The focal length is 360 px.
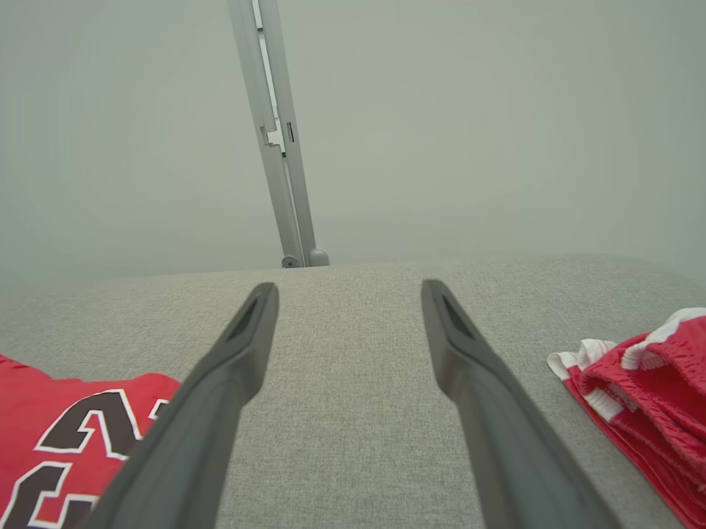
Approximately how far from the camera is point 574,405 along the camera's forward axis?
9.48 inches

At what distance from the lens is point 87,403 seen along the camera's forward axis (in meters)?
0.219

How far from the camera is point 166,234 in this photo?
0.776 meters

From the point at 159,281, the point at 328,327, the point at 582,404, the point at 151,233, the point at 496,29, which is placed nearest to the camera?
the point at 582,404

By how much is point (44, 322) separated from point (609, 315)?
0.574 meters

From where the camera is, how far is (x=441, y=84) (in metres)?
0.614

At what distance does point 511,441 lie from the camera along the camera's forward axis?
63 millimetres

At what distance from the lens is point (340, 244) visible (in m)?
0.771

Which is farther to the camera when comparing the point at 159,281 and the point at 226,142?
the point at 226,142

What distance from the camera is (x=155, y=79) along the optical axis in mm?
629

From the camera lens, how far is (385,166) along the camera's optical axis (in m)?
0.686

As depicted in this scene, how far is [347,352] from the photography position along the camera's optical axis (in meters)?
0.300

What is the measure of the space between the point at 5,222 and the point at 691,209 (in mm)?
1450

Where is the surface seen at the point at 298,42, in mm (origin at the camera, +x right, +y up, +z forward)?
(-91, 372, 599)

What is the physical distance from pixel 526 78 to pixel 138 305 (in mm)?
666

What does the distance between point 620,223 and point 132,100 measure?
948 mm

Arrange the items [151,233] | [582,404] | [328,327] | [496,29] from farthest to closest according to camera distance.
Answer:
[151,233] > [496,29] > [328,327] > [582,404]

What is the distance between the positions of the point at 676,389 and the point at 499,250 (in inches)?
21.94

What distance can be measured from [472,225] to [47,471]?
0.702m

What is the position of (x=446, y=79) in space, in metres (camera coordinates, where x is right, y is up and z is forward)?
(0.156, 0.310, 0.610)

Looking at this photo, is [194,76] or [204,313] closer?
[204,313]

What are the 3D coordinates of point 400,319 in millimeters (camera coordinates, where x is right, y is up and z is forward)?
(43, -50, 334)

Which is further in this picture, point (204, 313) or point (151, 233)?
point (151, 233)
